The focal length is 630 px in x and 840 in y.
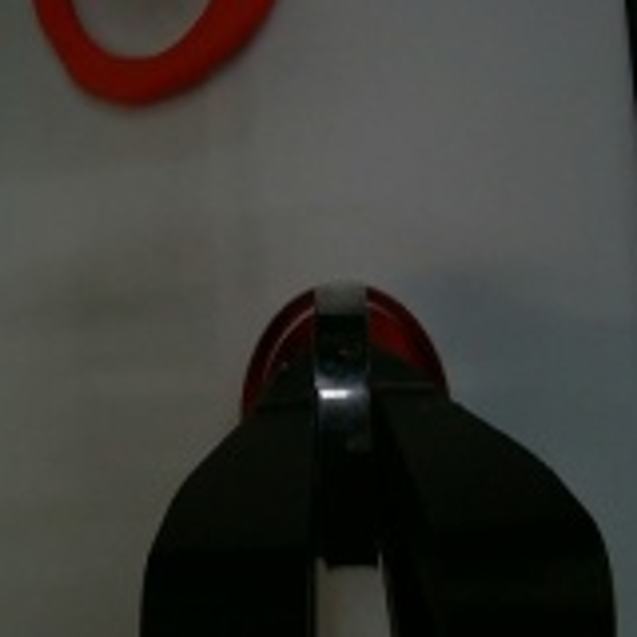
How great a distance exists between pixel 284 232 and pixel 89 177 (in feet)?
0.214

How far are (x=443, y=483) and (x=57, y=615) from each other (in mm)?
154

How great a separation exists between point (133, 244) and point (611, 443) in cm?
15.1

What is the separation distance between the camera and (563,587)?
7.1 cm

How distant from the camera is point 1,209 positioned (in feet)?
0.654

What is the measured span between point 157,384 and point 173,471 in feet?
0.068

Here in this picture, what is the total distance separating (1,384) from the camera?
0.196 metres

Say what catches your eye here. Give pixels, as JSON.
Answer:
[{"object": "cutter", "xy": [340, 352]}]

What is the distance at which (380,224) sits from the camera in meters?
0.190

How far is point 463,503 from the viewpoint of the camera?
81mm

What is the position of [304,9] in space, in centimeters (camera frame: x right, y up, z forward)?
(-0.4, 7.3, 19.5)

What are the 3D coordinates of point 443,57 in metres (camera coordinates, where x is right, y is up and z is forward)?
(0.039, 0.060, 0.191)

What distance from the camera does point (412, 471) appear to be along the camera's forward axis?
88mm

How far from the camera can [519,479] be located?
85mm

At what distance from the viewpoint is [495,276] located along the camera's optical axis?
186 millimetres
